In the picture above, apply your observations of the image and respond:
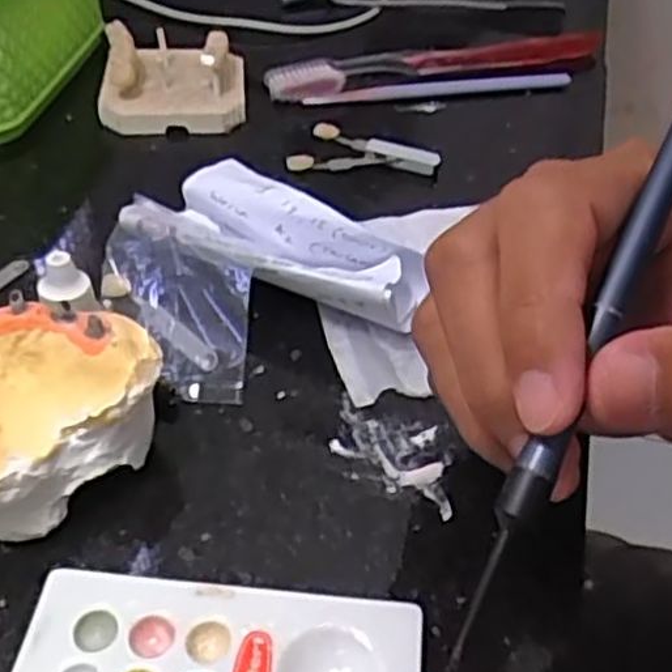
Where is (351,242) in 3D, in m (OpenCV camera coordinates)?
(0.005, -0.033, 0.300)

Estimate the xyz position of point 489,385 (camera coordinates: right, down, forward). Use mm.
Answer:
(31, 10, 174)

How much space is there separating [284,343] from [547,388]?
14.8 centimetres

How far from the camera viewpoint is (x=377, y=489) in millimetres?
255

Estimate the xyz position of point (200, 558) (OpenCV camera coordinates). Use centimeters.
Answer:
(-3.7, 6.1, 23.7)

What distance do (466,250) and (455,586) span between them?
0.330ft

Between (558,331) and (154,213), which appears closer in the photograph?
(558,331)

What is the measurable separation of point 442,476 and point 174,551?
3.18 inches

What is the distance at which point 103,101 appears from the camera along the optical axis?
391 mm

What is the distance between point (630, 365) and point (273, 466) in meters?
0.126

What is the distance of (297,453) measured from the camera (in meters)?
0.264

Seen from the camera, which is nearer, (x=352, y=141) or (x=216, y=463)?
(x=216, y=463)

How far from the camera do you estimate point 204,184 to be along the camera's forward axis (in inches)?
12.65

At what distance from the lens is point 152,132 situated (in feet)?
1.294

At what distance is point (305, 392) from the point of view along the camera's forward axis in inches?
11.10

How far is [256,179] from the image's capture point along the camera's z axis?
1.039 ft

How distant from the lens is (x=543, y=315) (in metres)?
0.161

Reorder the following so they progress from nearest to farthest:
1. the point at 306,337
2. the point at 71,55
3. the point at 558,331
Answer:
the point at 558,331 → the point at 306,337 → the point at 71,55

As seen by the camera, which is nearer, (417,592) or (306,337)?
(417,592)

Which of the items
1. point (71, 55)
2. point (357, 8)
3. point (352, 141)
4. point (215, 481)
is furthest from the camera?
point (357, 8)

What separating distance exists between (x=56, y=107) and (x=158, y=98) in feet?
0.169

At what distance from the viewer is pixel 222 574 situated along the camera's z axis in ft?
0.768

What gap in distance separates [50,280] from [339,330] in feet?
0.322
